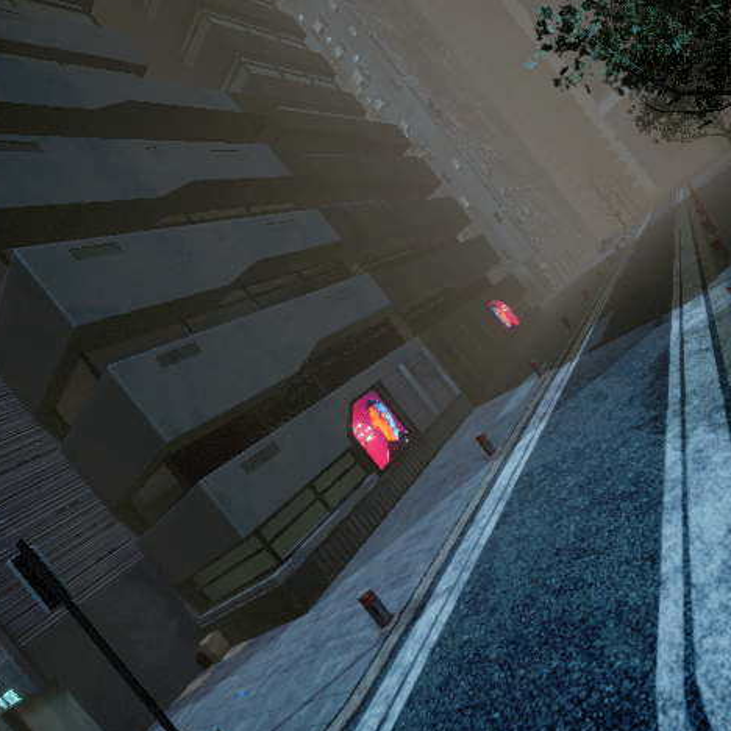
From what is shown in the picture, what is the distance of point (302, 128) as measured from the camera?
23.0 meters

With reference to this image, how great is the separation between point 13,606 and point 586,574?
38.5 ft

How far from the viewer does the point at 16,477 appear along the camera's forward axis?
1224 centimetres

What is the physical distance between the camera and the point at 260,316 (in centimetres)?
1417

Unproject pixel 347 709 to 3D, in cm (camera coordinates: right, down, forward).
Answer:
(-19, 398, 564)

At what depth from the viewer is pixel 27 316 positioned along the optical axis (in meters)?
11.6

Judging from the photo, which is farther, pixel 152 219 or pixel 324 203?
pixel 324 203

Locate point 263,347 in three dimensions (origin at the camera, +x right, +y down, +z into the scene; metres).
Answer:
(-2.65, -0.45, 13.60)

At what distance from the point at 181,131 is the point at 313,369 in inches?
380

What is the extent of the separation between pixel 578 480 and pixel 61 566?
37.5 ft

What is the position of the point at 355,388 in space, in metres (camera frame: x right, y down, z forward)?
(-0.24, 0.70, 14.98)

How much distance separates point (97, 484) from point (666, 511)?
12.6 meters

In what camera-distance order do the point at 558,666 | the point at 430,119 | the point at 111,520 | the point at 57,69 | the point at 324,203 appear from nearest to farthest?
the point at 558,666 → the point at 111,520 → the point at 57,69 → the point at 324,203 → the point at 430,119

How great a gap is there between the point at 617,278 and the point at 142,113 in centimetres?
2032

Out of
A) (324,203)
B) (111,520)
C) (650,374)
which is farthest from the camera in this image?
(324,203)

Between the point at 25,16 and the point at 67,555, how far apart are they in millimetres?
15933

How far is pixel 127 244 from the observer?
41.8 ft

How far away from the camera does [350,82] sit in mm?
48225

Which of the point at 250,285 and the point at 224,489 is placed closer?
the point at 224,489

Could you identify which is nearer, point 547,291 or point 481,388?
point 481,388

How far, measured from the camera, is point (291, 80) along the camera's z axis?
27.4 m

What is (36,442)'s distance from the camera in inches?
512

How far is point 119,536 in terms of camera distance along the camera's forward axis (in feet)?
42.0
